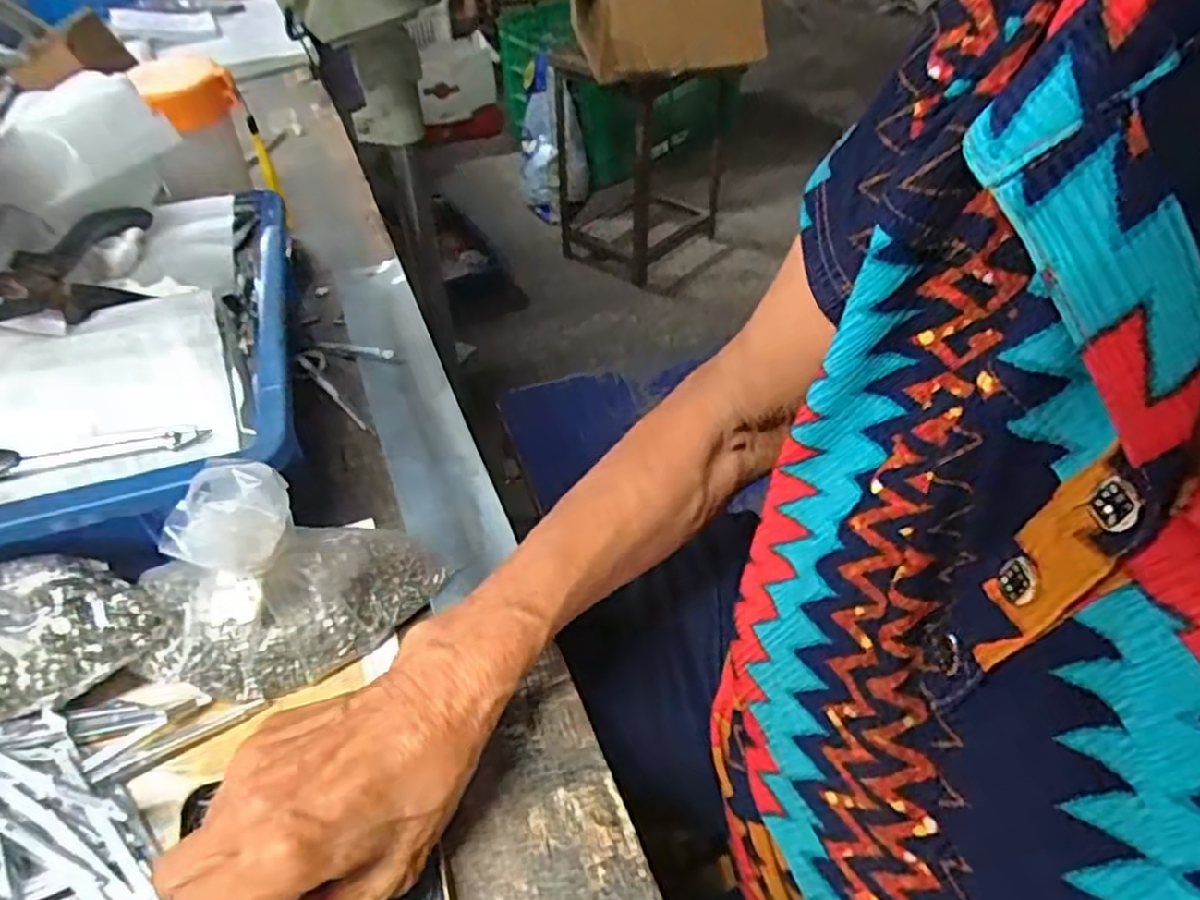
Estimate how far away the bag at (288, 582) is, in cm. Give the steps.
Edges: (189, 484), (428, 604)
Actual span ≈ 11.3 cm
Span in the image = √((428 − 189)² + (604 − 484)²) = 267 px
Focal length ≈ 720 px
Distance from the camera = focal length × actual span / span in the image = 720 × 11.3 / 267 = 30.5 cm
